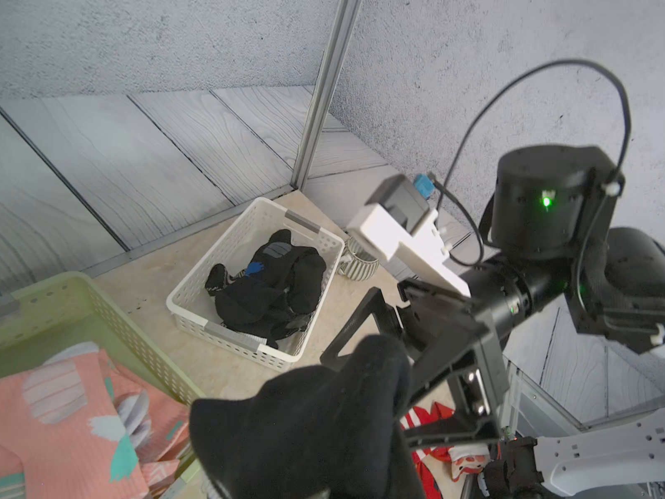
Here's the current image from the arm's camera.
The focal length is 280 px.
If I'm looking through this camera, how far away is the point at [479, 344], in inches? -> 5.4 in
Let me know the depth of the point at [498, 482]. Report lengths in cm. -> 42.4 cm
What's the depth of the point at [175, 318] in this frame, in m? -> 0.493 m
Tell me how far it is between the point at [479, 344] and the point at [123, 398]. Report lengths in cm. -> 43.2 cm
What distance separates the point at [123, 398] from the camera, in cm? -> 37.7 cm
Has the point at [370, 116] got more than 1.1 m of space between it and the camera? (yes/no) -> no
